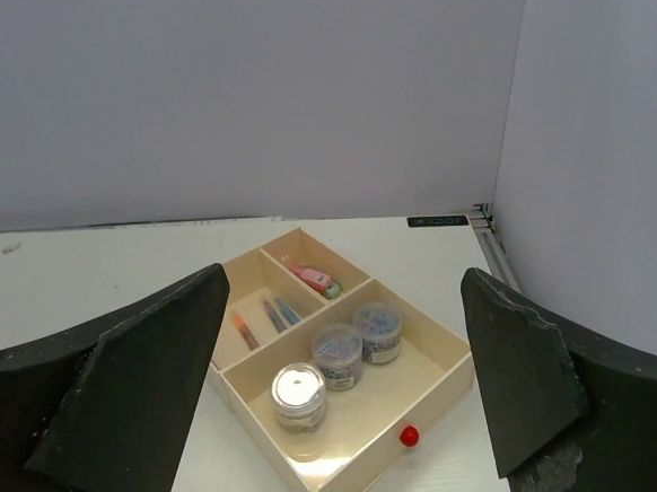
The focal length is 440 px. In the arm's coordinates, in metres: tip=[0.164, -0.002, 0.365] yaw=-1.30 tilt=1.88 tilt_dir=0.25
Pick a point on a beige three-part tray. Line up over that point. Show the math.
Beige three-part tray: pixel (365, 457)
Where the gripper would land: below the picture
Gap right in the picture ≈ -0.004 m
Gap up in the picture ≈ 0.101 m
Picture right, in the arm's axes = (cos(yaw), sin(yaw)) = (cos(-1.30), sin(-1.30)) = (0.267, -0.964)
Picture up, in the arm's axes = (-sin(yaw), cos(yaw)) = (0.964, 0.267)
Move = gap right · picture right + gap up · picture up = -0.004 · (0.267, -0.964) + 0.101 · (0.964, 0.267) = (0.096, 0.031) m
Goal = tip + move = (0.164, -0.002) + (0.096, 0.031) = (0.260, 0.029) m
Length of the move = √(0.096² + 0.031²) = 0.101 m
Lined up before moving (within 0.02 m)? 0.101 ≥ 0.02, so no
